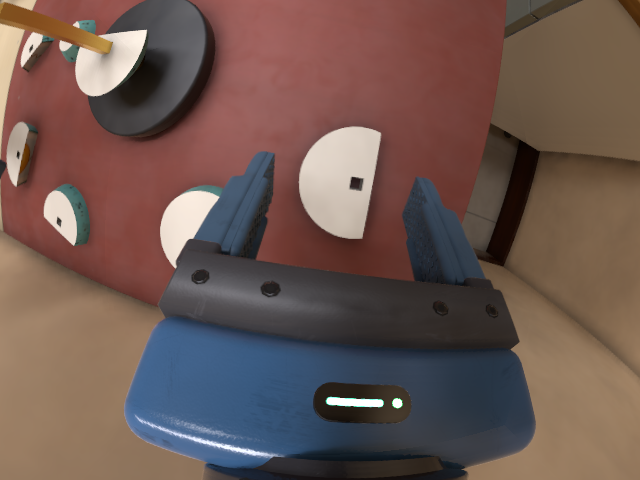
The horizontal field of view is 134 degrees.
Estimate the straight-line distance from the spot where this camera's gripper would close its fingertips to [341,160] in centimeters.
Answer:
5.3

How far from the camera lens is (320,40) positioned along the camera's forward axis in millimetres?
181

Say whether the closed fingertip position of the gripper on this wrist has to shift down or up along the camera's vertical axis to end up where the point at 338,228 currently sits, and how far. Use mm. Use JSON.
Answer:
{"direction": "down", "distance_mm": 22}

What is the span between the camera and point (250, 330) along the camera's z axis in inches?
2.22

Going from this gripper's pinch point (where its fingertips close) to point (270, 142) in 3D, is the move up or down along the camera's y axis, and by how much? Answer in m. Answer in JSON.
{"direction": "up", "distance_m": 0.047}

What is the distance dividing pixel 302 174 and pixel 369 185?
2.00 inches

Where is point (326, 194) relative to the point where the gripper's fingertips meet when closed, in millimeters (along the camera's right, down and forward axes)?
(-8, -3, 53)

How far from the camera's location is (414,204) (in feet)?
0.460

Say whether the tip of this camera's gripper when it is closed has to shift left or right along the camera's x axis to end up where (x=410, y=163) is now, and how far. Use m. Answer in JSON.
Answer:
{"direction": "right", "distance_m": 0.062}

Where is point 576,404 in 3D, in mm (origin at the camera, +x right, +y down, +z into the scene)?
(364, 234, 213)

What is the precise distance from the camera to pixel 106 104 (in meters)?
0.169

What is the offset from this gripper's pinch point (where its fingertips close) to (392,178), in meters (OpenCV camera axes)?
(0.047, -0.019, 0.065)

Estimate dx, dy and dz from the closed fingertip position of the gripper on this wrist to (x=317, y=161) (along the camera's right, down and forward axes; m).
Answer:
(-0.015, -0.027, 0.046)

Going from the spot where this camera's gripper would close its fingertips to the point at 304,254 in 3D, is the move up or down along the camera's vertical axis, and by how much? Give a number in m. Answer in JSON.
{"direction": "down", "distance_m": 0.043}

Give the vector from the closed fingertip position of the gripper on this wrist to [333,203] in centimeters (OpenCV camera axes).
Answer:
(-0.3, 0.3, 5.5)

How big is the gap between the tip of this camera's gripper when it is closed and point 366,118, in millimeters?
86

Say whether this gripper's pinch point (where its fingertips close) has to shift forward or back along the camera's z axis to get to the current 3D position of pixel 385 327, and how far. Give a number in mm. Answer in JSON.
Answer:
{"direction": "back", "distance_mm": 91}

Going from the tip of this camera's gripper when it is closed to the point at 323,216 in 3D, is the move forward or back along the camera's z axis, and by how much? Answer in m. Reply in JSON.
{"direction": "forward", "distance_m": 0.058}

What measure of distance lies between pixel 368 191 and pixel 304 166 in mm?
51

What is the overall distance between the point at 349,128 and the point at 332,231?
7.9cm
